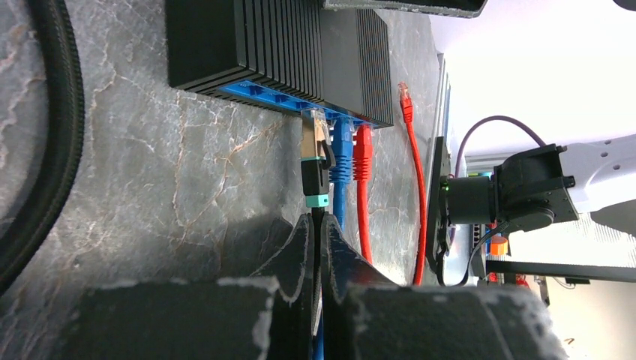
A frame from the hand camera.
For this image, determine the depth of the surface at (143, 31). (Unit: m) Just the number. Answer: 0.092
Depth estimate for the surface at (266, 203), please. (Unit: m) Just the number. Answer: 0.136
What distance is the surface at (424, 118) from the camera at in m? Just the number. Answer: 0.427
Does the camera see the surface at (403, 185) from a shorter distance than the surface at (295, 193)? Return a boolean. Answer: False
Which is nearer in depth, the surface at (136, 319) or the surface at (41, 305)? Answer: surface at (136, 319)
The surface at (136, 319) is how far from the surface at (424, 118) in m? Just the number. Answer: 0.435
